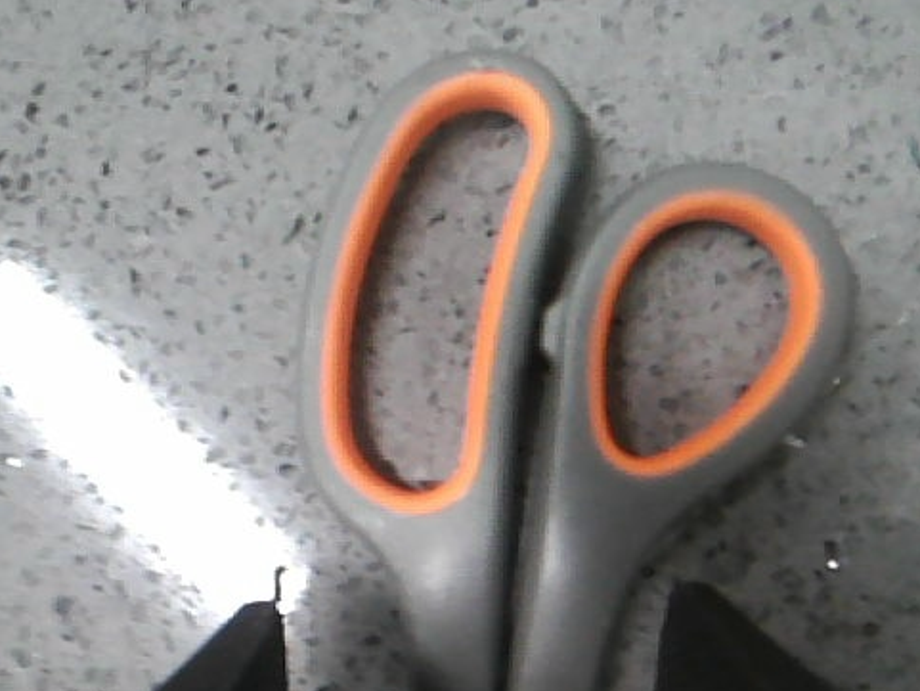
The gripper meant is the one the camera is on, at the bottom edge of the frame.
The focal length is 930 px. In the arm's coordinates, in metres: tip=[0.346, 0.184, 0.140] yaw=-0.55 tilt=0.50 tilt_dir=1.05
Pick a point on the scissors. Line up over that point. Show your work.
Scissors: at (513, 588)
Going straight down, the gripper lands at: (486, 647)
Offset right in the image ~ 0.005 m
Offset up in the image ~ 0.008 m
Image right, in the arm's axes = (cos(yaw), sin(yaw)) = (cos(-0.55), sin(-0.55)) = (0.853, -0.523)
Image up, in the arm's axes = (-sin(yaw), cos(yaw)) = (0.523, 0.853)
Move = offset right * image right + offset up * image up = 0.005 * (0.853, -0.523) + 0.008 * (0.523, 0.853) = (0.008, 0.004) m
New position = tip + move = (0.346, 0.184) + (0.008, 0.004) = (0.354, 0.188) m
Distance to move = sqrt(0.008**2 + 0.004**2) = 0.009 m
Already lined up (within 0.02 m)? 0.009 < 0.02, so yes
